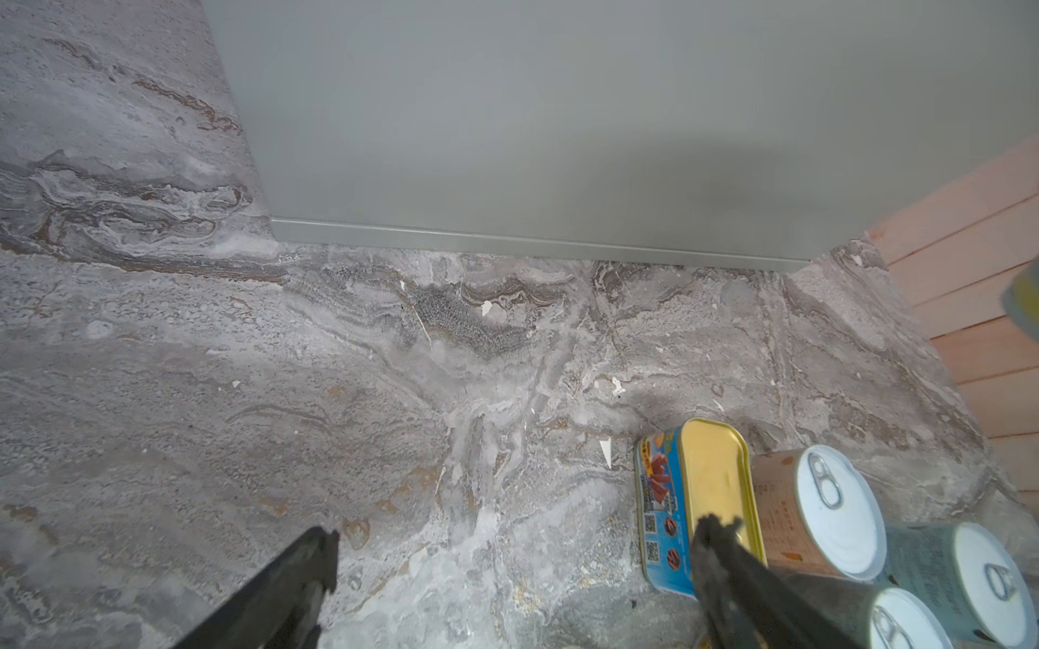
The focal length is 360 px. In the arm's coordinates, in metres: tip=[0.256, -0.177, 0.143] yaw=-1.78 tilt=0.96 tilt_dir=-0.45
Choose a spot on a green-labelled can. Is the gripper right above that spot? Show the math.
Green-labelled can: pixel (939, 569)
Going straight down, the gripper lands at: (430, 535)
Error right in the image ≈ 0.354 m
Error up in the image ≈ -0.025 m
Image right, in the arm's axes = (cos(yaw), sin(yaw)) = (cos(-1.78), sin(-1.78)) = (-0.208, -0.978)
Image up, in the arm's axes = (-sin(yaw), cos(yaw)) = (0.978, -0.208)
Move = error right × image right + error up × image up = 0.354 × (-0.208, -0.978) + (-0.025) × (0.978, -0.208) = (-0.098, -0.341) m
Goal = tip + move = (0.256, -0.177) + (-0.098, -0.341) = (0.158, -0.518) m
Distance to move = √((-0.098)² + (-0.341)²) = 0.355 m
Lined up (within 0.02 m)? 0.355 ≥ 0.02, so no
